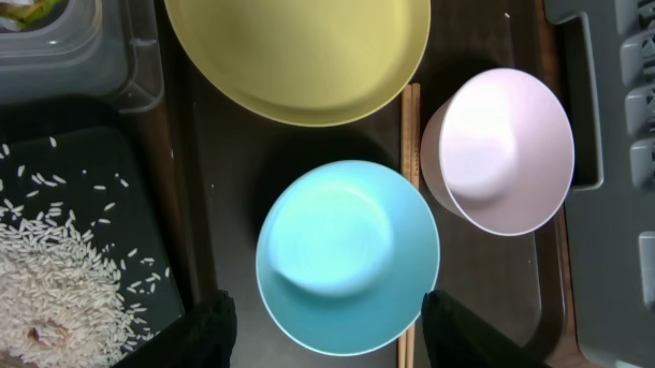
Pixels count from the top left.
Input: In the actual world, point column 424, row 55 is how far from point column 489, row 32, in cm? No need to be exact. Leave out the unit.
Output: 7
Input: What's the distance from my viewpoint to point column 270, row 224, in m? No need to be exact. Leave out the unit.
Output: 0.22
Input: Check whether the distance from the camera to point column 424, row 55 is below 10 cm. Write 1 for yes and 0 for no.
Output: 0
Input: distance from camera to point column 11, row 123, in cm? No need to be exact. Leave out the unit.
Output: 19
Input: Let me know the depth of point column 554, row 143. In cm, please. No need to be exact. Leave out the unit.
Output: 27
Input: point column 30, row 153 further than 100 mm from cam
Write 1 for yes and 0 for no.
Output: 1
